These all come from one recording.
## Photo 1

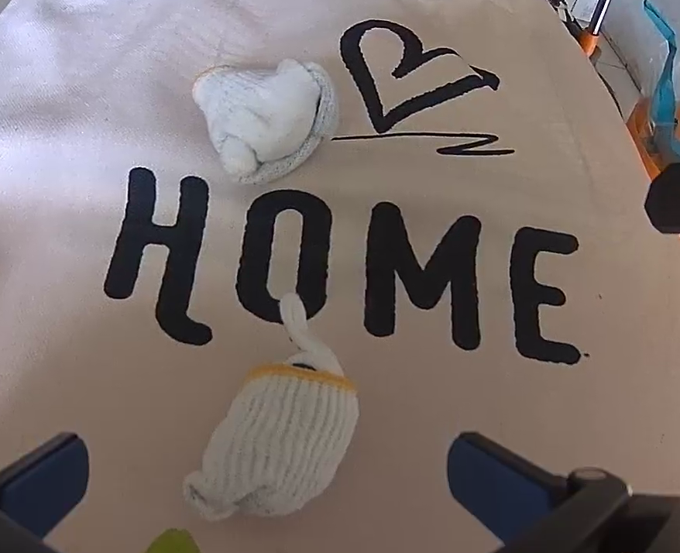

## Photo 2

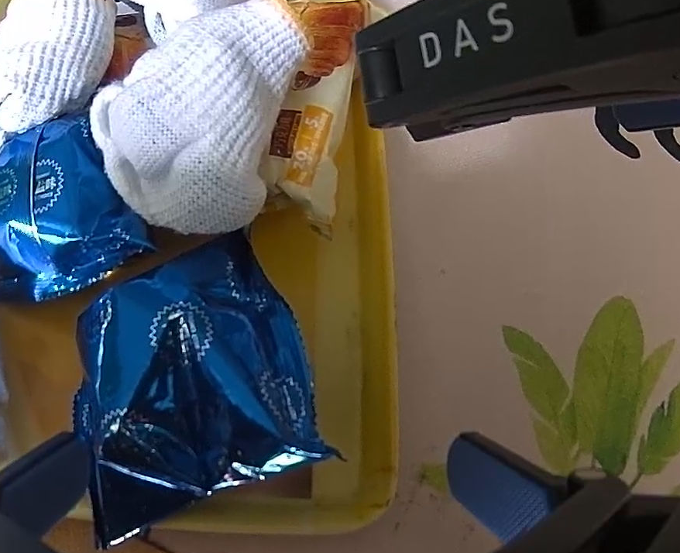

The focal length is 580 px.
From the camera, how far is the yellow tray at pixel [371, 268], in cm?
22.5
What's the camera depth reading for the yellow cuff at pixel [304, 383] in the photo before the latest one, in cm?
22.4
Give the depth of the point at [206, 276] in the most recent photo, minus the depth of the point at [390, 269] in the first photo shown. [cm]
-13.7
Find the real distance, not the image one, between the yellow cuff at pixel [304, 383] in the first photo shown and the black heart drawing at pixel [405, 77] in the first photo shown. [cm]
22.1
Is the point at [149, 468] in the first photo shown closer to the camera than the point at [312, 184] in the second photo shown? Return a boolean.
false
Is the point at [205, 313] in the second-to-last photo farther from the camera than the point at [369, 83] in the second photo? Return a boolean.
true
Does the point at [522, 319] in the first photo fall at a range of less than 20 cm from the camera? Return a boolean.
false
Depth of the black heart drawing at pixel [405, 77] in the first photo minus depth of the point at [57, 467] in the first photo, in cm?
24.5
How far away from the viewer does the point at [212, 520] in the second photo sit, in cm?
17.6
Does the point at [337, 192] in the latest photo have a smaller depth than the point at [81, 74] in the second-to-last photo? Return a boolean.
true
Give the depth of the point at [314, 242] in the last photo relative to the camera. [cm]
23.4
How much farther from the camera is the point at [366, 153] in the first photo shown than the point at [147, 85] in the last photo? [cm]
16.5
